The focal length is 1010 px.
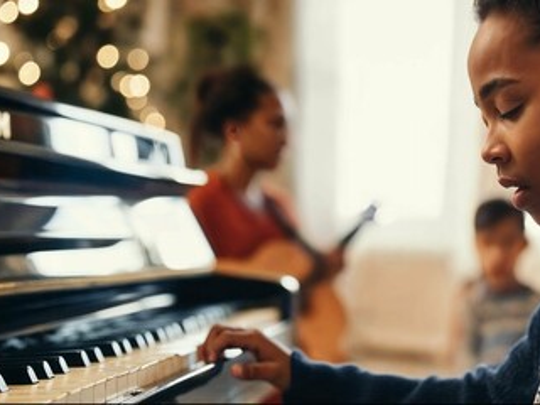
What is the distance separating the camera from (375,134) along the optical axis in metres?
6.13

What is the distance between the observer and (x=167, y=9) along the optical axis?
6.18 meters

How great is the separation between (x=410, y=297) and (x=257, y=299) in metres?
4.06

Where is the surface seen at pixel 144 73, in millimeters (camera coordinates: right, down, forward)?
(-549, -566, 4520)

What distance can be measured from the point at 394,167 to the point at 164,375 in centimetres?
490

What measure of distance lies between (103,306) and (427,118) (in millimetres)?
4508

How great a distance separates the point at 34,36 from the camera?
13.6 ft

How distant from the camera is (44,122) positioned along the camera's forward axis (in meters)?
1.54

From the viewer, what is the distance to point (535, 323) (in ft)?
4.57

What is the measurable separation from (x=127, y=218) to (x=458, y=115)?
4.28 meters

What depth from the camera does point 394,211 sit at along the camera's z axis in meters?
6.11

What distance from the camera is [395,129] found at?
6.07 meters

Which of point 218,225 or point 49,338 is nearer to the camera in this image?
point 49,338

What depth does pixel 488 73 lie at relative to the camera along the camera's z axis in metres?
1.12

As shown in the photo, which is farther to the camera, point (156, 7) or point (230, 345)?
point (156, 7)

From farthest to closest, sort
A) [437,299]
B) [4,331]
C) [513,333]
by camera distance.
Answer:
[437,299], [513,333], [4,331]

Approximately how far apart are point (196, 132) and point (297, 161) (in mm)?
2702

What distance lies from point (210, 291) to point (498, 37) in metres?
1.11

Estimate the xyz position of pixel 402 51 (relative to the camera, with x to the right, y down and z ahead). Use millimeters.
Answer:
(794, -907, 6051)

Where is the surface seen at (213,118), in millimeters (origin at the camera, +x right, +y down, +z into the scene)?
(-193, -287, 3521)

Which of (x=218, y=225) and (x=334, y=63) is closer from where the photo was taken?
(x=218, y=225)

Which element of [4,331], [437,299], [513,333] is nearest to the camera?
[4,331]

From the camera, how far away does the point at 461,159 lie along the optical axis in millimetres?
5896
